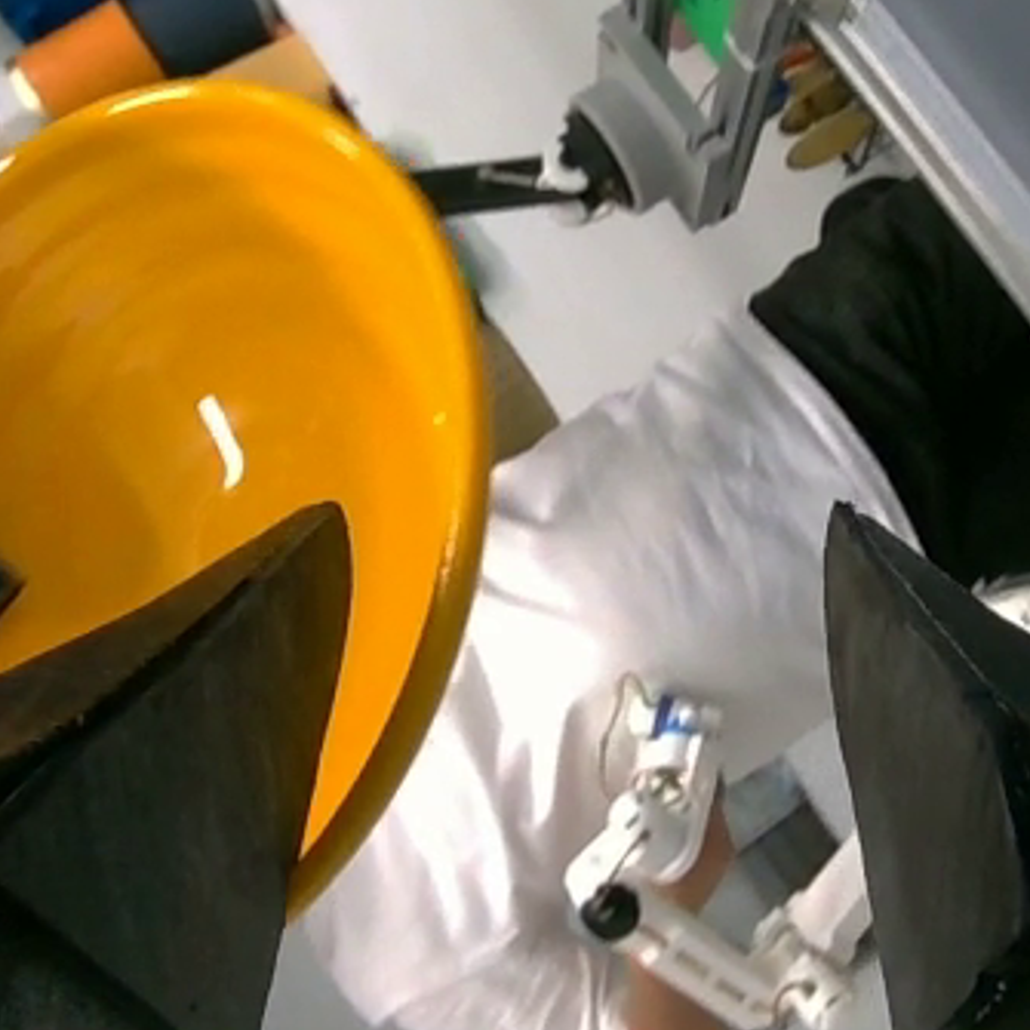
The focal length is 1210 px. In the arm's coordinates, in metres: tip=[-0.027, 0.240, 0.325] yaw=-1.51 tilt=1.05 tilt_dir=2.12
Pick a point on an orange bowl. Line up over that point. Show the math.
Orange bowl: pixel (186, 327)
Going straight down, the gripper lands at: (585, 531)
Gap right in the image ≈ -0.072 m
Gap up in the image ≈ -0.045 m, ignoring height (the point only appears above the landing spot because of the viewpoint)
Image right, in the arm's axes = (cos(yaw), sin(yaw)) = (cos(-1.51), sin(-1.51)) = (0.061, -0.998)
Image up, in the arm's axes = (-sin(yaw), cos(yaw)) = (0.998, 0.061)
Move = gap right * image right + gap up * image up = -0.072 * (0.061, -0.998) + (-0.045) * (0.998, 0.061) = (-0.049, 0.069) m
New position = tip + move = (-0.027, 0.240) + (-0.049, 0.069) = (-0.076, 0.309) m
Length of the move = sqrt((-0.049)^2 + 0.069^2) = 0.085 m
Lined up to begin with (within 0.02 m)? 0.085 >= 0.02, so no
